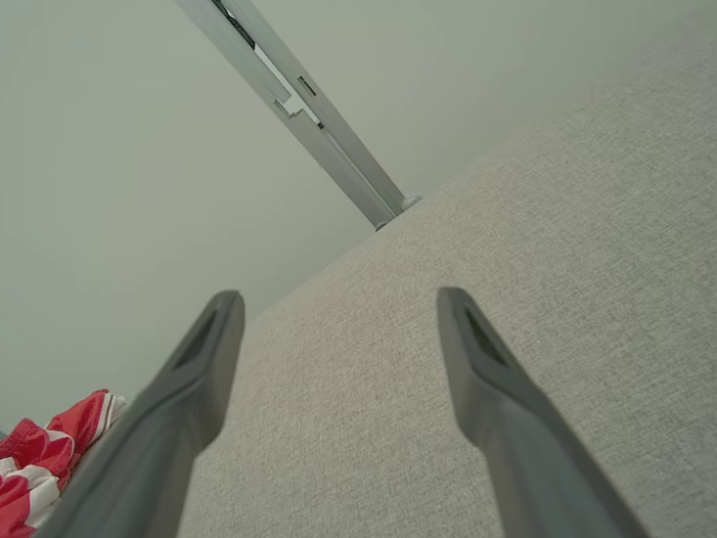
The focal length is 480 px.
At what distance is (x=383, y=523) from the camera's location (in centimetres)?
24.4

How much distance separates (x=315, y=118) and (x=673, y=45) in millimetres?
473

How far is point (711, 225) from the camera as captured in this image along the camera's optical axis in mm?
247

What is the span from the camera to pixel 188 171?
0.77 meters

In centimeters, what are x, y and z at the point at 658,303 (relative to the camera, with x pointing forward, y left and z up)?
(23.6, -14.0, -1.6)

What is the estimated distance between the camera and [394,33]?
0.69 m

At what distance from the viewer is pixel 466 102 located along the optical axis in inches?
29.31

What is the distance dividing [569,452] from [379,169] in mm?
743

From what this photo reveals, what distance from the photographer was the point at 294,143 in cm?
75.4

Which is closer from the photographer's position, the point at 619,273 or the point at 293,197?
the point at 619,273

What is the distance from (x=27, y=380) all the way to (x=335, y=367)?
0.92 meters

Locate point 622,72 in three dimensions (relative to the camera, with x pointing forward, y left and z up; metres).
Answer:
(0.419, -0.222, 0.165)

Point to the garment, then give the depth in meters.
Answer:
[10, 501], 0.488 meters

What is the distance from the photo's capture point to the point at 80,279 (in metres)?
0.85

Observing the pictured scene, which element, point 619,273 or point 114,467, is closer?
point 114,467

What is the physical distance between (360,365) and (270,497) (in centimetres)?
10.3

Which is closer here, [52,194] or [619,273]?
[619,273]

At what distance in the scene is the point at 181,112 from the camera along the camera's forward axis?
0.72m
